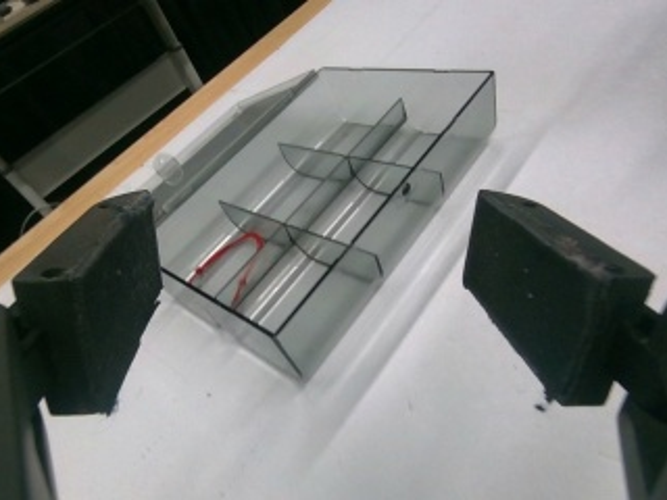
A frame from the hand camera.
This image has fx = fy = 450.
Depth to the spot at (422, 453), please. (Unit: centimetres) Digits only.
17.0
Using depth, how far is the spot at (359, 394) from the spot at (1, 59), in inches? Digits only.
42.5
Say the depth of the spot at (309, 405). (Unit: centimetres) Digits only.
19.5
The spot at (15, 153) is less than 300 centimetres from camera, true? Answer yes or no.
yes
